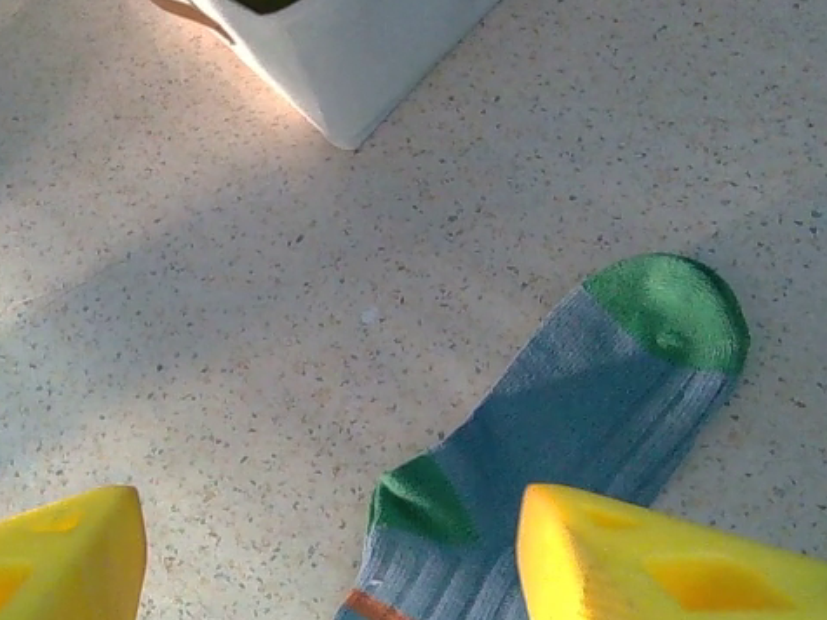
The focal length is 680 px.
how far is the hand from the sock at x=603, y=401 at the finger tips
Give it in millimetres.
About 238 millimetres

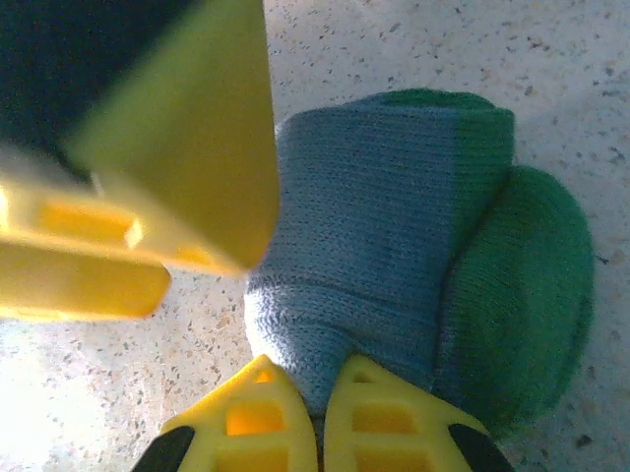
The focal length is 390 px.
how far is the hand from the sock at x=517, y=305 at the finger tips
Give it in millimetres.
About 49 millimetres

